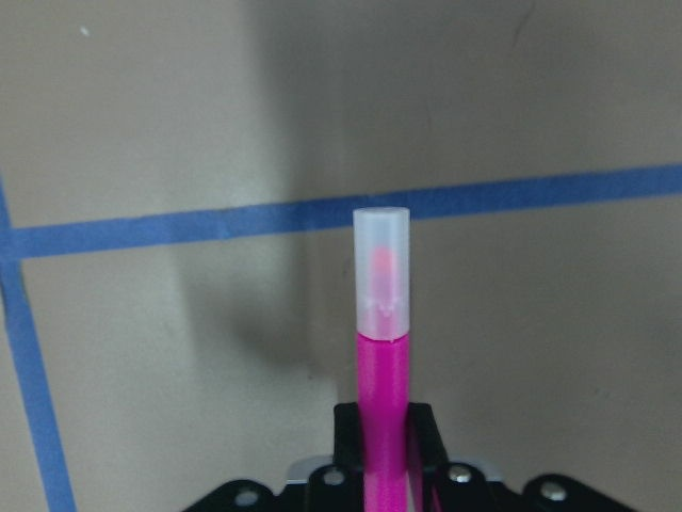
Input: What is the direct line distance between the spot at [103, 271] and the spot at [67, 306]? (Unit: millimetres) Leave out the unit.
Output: 19
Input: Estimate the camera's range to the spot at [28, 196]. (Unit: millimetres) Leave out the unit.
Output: 176
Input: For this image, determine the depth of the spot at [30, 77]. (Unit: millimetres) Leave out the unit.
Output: 170
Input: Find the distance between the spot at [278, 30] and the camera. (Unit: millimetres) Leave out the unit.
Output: 171
